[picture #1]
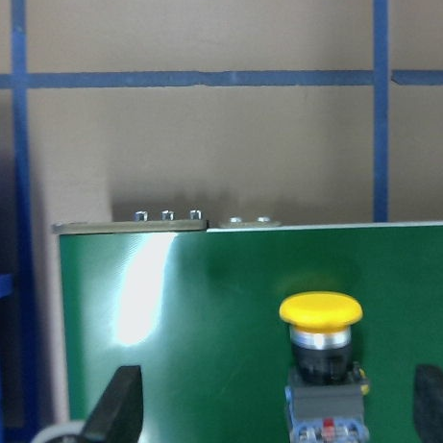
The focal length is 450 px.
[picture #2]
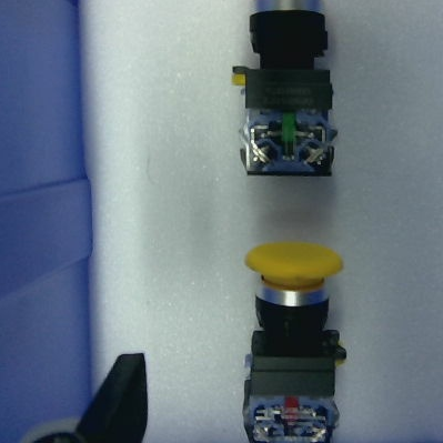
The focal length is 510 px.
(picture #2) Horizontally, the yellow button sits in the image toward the right.
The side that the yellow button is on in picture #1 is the right.
